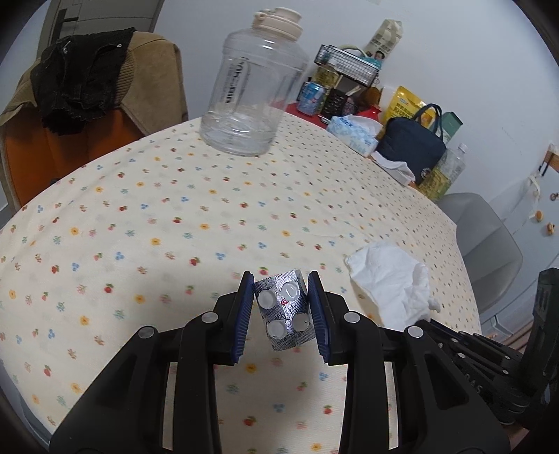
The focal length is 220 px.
[INFO] the point at (429, 78) depth value (metres): 0.63
[INFO] the point at (303, 179) depth value (metres): 0.31
[INFO] the point at (296, 63) depth value (metres): 0.23
[INFO] the point at (124, 188) depth value (metres): 0.17
[INFO] the point at (219, 247) depth value (metres): 0.18
[INFO] the point at (426, 216) depth value (metres): 0.45
